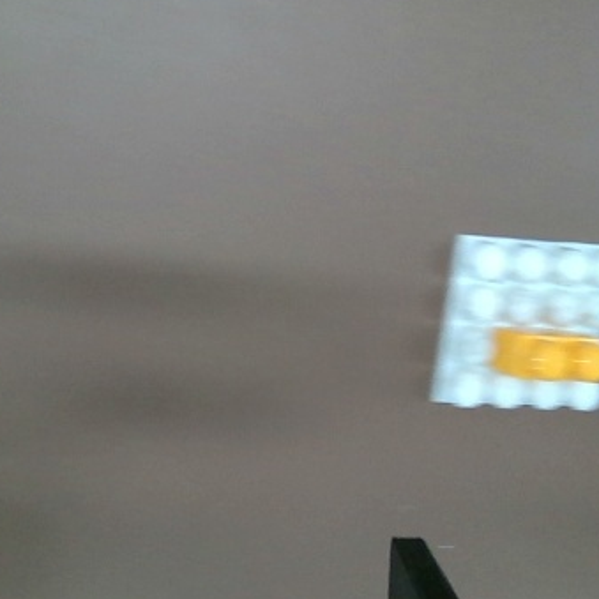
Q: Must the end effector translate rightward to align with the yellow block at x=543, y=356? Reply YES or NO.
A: YES.
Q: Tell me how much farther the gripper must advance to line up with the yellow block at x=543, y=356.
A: Approximately 32.4 centimetres.
